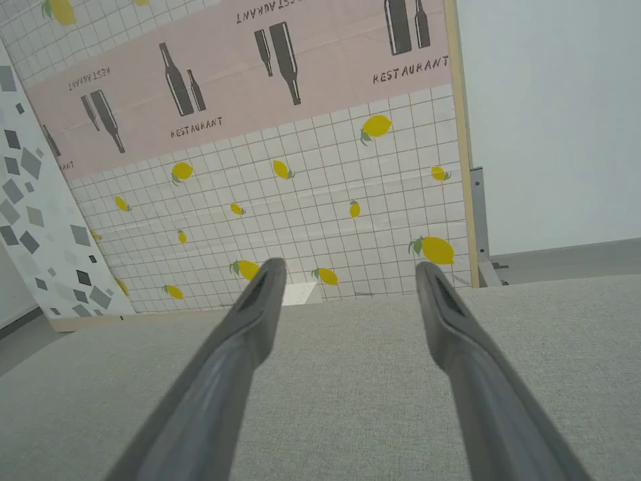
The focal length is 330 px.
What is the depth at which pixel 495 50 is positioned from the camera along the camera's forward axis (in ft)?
2.734

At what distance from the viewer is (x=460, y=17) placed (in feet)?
2.704

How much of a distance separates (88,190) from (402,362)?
1.240 meters

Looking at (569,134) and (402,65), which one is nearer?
(402,65)

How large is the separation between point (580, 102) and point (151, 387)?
113.1cm

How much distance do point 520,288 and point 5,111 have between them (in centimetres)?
157.9

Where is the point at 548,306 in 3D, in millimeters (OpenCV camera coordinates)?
(248, 73, 343)

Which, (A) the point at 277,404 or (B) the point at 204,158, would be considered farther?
(B) the point at 204,158

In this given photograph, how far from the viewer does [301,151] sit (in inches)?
35.44

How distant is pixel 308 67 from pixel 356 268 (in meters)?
0.566

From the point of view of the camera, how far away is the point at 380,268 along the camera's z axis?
972 mm

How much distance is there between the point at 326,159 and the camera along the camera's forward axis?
0.891 meters

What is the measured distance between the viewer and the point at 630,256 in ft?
3.019

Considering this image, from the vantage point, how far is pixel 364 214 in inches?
36.29

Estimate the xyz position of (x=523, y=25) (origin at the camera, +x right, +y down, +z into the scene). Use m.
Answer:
(0.522, -0.554, 0.795)

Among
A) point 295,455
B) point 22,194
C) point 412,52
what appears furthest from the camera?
point 22,194

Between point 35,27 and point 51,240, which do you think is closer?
point 35,27

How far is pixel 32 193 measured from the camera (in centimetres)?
122.7

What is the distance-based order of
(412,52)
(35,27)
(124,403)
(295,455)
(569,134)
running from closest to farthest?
(295,455) → (124,403) → (412,52) → (569,134) → (35,27)

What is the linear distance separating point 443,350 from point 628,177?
1162mm

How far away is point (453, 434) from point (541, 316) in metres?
0.179

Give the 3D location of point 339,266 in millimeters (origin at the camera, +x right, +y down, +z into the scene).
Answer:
(59, 80, 1008)

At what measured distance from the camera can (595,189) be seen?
89.4 centimetres
